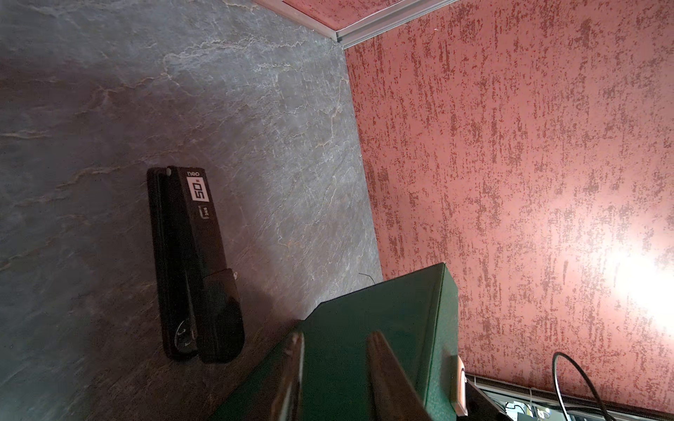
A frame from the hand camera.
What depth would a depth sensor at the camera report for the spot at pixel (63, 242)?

approximately 15 centimetres

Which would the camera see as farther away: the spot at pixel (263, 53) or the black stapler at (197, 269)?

the spot at pixel (263, 53)

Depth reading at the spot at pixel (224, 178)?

approximately 25 centimetres

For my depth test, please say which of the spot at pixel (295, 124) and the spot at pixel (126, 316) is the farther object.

the spot at pixel (295, 124)

